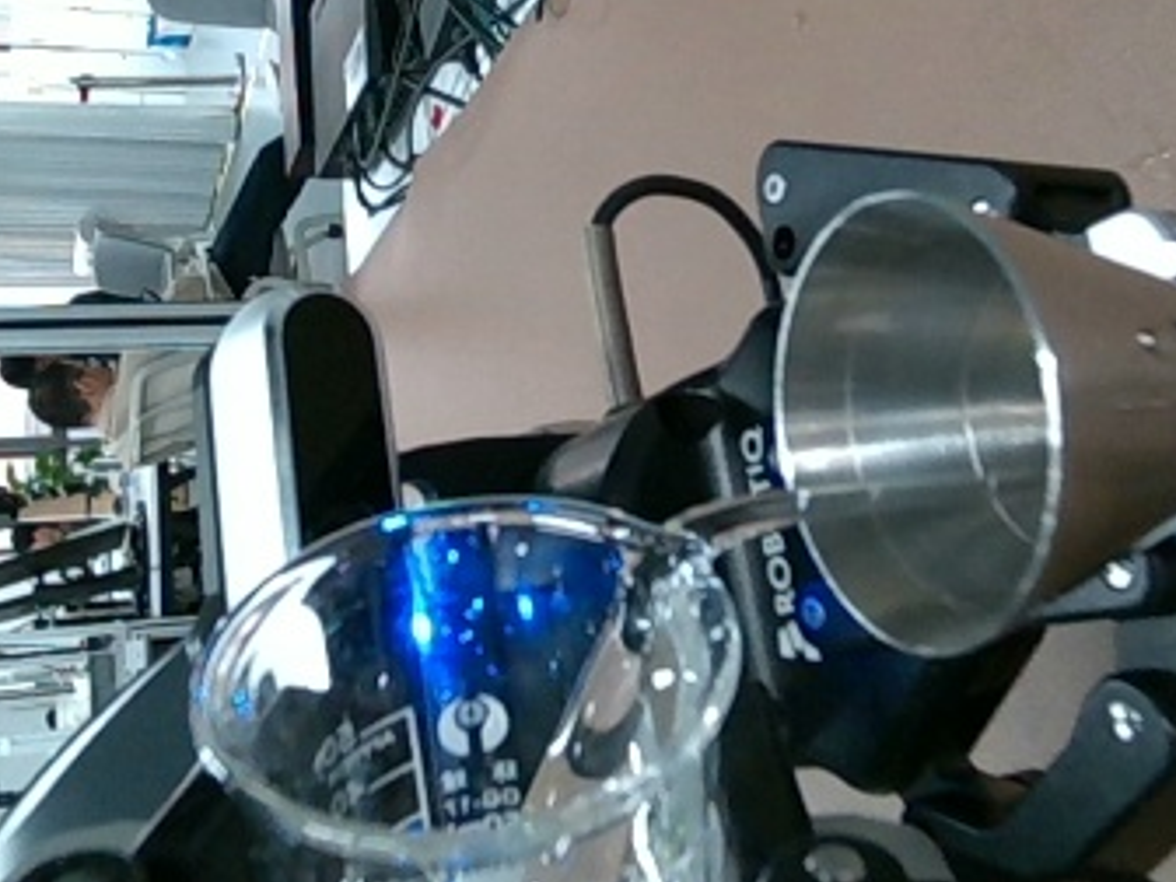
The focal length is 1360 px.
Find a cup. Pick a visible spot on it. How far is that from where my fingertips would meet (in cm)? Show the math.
Where the fingertips would meet: pixel (514, 740), depth ≈ 16.4 cm
Cup: pixel (467, 698), depth ≈ 15.4 cm
Ahead = object depth − fingertip depth = 15.4 − 16.4 = -1.0 cm
Right of the fingertips ≈ -0.5 cm
Down from the fingertips ≈ -0.8 cm
Total distance = √(ahead² + right² + down²) = √((-1.0)² + (-0.5)² + (-0.8)²) = 1.4 cm
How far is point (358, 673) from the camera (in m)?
0.150
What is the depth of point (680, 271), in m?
0.699
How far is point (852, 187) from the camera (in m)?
0.230
